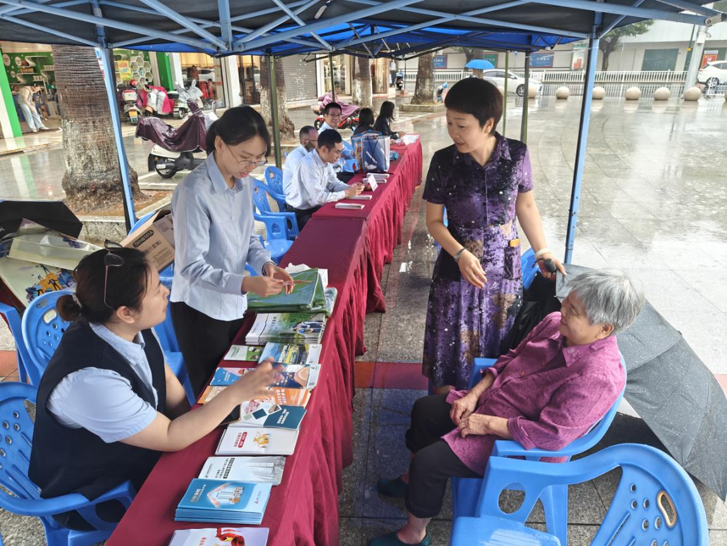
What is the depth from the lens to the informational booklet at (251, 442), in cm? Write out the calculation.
Edge pixels: (219, 440), (297, 441)
Real span across the view ≈ 22.9 cm
Span in the image = √((297 - 219)² + (441 - 440)²) = 78 px
Focal length ≈ 510 px
Distance from the camera = focal length × real span / span in the image = 510 × 22.9 / 78 = 149.7 cm
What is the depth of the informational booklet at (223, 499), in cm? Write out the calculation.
Edge pixels: (180, 499), (267, 504)
Real span across the view ≈ 21.9 cm
Span in the image = √((267 - 180)² + (504 - 499)²) = 87 px
Distance from the camera = focal length × real span / span in the image = 510 × 21.9 / 87 = 128.4 cm
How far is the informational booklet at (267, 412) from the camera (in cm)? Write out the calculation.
Edge pixels: (236, 408), (305, 412)
Real span across the view ≈ 21.9 cm
Span in the image = √((305 - 236)² + (412 - 408)²) = 69 px
Distance from the camera = focal length × real span / span in the image = 510 × 21.9 / 69 = 161.9 cm
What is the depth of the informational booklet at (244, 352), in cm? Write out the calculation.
Edge pixels: (224, 358), (264, 359)
Real span across the view ≈ 15.6 cm
Span in the image = √((264 - 224)² + (359 - 358)²) = 40 px
Distance from the camera = focal length × real span / span in the image = 510 × 15.6 / 40 = 198.9 cm
